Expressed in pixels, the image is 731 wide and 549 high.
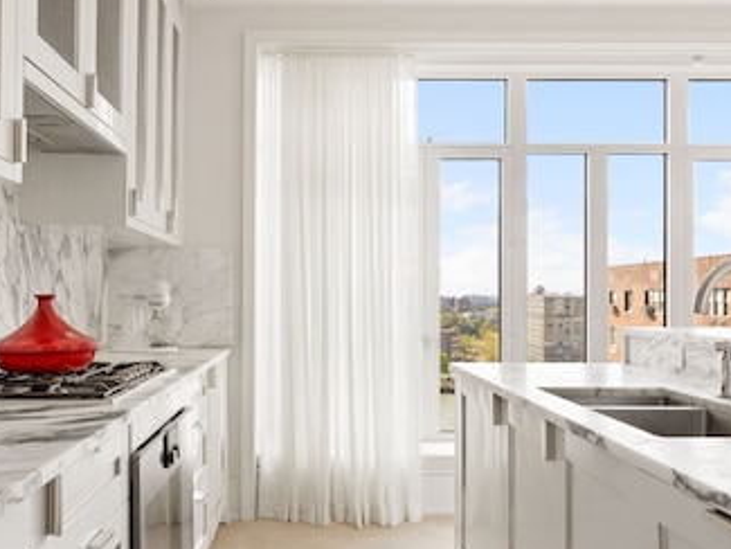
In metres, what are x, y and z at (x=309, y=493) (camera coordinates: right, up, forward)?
(-0.29, -1.13, 3.97)

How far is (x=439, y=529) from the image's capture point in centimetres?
387

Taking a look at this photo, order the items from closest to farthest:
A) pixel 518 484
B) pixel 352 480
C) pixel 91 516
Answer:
1. pixel 91 516
2. pixel 518 484
3. pixel 352 480

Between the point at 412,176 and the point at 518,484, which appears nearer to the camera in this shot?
the point at 518,484

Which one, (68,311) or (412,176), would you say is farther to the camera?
(412,176)

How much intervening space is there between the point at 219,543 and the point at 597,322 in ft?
8.08

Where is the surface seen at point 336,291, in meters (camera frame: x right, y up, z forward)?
(-0.16, -0.09, 4.05)

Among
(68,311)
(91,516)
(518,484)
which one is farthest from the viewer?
(68,311)

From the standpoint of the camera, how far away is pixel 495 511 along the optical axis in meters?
2.40

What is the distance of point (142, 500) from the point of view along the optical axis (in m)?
1.81

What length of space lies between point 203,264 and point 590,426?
2.72 metres

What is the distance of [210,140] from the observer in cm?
405

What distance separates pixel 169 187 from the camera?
350 centimetres

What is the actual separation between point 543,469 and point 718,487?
852mm

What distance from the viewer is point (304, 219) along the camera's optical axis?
13.3 ft

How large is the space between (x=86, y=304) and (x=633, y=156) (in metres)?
3.13

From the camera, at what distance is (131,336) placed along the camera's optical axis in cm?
378

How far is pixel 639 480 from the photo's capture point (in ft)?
4.50

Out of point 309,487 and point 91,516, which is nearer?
point 91,516

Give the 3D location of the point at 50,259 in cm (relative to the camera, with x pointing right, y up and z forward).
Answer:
(-122, 6, 296)

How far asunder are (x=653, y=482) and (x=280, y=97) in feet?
10.5

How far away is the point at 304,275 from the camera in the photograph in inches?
160

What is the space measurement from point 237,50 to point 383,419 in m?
2.06
